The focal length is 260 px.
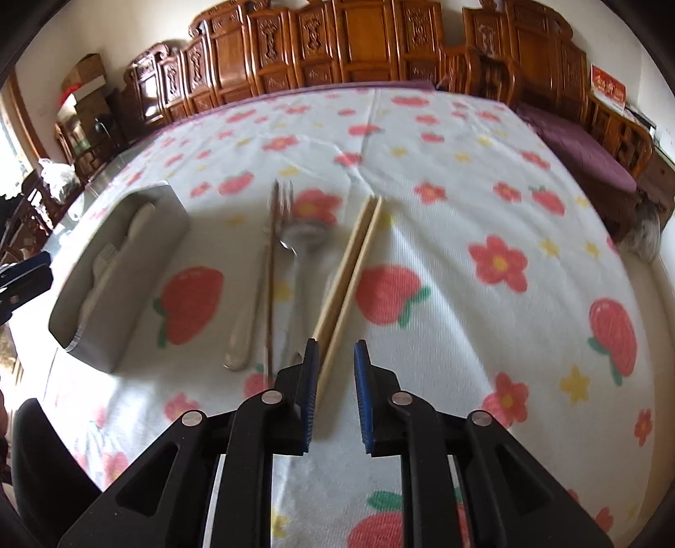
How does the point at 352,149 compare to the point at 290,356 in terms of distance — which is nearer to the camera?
the point at 290,356

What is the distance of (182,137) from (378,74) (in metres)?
0.897

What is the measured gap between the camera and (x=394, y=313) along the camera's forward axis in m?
0.169

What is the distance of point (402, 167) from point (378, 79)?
1024 millimetres

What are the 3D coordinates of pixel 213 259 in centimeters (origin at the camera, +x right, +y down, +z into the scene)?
(-11.3, -2.3, 22.1)

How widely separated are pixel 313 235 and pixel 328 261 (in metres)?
0.031

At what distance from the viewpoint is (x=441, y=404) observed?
13.1cm

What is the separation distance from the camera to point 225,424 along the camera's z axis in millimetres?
70

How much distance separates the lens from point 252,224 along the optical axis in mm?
240

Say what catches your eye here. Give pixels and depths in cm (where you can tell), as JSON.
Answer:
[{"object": "forks", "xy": [285, 204], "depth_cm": 24.9}, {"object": "chopsticks", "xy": [350, 261], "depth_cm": 19.5}, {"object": "tray", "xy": [122, 261], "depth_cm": 17.2}, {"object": "purple-cushioned bench", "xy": [582, 143]}]

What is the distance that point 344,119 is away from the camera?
14.44 inches

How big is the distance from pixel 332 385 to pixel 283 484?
0.070m

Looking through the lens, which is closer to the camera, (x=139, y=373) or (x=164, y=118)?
(x=139, y=373)

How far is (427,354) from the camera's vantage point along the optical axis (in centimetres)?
15.0

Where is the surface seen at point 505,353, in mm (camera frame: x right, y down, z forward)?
(111, 45, 140)

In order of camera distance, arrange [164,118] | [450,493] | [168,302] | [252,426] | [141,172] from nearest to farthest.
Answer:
[450,493], [252,426], [168,302], [141,172], [164,118]

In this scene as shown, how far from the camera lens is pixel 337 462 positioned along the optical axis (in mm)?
121

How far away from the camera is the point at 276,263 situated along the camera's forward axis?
20.7 centimetres
